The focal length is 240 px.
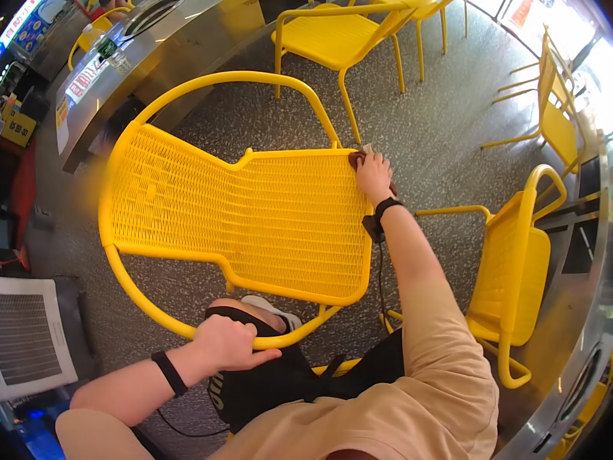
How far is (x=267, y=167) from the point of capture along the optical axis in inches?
25.48

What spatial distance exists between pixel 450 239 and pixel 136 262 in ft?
5.604

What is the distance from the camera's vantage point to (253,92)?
1.173 meters

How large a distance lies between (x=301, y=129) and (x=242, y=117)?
0.342 metres

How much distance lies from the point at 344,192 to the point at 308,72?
0.976 metres

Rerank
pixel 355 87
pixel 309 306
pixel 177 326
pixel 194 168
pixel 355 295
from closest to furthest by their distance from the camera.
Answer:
pixel 177 326 → pixel 194 168 → pixel 355 295 → pixel 309 306 → pixel 355 87

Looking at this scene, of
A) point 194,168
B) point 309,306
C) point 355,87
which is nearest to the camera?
point 194,168

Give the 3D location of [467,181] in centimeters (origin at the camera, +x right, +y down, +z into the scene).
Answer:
(89.8, -25.6, 106.5)

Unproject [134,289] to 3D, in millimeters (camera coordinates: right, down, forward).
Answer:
(-306, 111, 331)

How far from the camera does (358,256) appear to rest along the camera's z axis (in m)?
0.612

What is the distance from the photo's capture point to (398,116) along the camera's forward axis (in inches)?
43.35

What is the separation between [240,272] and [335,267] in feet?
0.856

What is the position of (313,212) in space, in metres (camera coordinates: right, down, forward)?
(0.019, -0.048, 0.646)

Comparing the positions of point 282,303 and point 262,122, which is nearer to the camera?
point 282,303

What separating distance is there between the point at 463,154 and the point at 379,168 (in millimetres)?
912

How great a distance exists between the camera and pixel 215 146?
1.145 m

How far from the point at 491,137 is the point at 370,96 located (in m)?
0.878

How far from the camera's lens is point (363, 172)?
1.863 ft

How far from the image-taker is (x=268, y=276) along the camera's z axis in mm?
625

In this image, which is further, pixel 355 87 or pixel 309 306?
pixel 355 87

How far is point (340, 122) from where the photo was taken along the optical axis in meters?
1.099

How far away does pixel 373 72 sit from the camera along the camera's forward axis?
1.153 metres

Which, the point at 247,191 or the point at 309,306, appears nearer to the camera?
the point at 247,191
